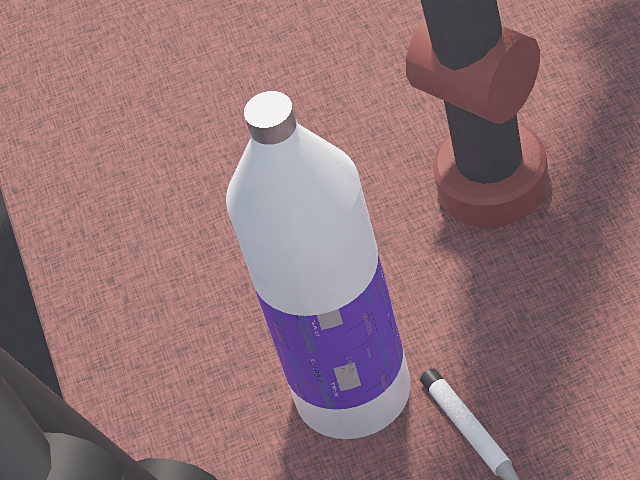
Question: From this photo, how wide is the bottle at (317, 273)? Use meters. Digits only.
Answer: 0.09

